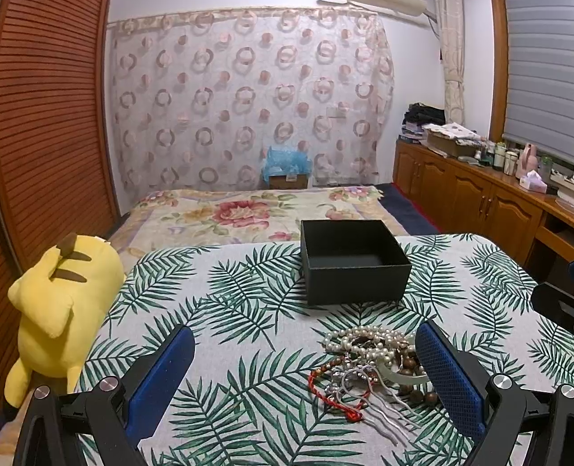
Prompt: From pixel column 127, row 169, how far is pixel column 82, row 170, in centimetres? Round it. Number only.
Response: 124

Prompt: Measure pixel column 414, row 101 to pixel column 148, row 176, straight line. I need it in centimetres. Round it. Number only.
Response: 237

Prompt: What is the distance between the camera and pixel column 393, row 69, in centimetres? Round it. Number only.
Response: 193

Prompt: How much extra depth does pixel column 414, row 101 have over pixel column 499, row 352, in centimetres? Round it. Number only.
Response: 182

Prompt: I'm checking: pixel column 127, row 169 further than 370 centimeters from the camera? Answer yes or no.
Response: No.

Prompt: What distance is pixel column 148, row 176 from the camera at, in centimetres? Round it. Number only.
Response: 205

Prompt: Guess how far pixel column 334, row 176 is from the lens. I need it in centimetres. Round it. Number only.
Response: 228

